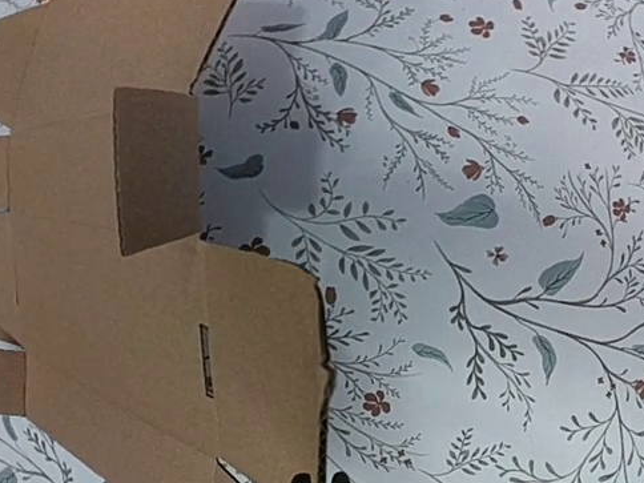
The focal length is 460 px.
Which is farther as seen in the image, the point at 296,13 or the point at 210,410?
the point at 296,13

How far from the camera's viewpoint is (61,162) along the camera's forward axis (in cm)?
18.7

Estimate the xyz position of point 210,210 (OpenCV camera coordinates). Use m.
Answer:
(-0.064, -0.018, 0.255)

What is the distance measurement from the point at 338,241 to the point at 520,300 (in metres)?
0.105

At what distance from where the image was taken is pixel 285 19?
0.895ft

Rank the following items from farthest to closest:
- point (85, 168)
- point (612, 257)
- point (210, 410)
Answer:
point (612, 257)
point (85, 168)
point (210, 410)

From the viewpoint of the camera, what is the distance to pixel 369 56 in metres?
0.262

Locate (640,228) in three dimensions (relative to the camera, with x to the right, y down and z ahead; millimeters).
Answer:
(191, -10, 227)

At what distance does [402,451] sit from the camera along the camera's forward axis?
0.726 feet

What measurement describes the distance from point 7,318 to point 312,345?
0.753 ft

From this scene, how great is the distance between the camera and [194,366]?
6.19 inches

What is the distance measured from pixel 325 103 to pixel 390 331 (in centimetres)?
13.5

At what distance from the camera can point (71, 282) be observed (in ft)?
0.635

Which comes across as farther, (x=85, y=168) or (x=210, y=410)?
(x=85, y=168)

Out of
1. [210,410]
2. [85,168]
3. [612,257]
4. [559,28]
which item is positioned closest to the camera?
[210,410]

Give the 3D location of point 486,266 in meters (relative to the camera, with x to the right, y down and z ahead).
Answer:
(0.088, 0.013, 0.233)

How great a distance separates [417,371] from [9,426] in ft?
0.901

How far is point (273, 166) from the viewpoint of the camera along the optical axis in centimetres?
25.5

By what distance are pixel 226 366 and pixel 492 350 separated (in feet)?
0.484

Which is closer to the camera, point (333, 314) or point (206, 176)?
point (333, 314)

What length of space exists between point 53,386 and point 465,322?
0.231m

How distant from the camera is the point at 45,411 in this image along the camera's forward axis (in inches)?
8.88

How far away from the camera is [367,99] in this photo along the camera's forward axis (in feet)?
0.843
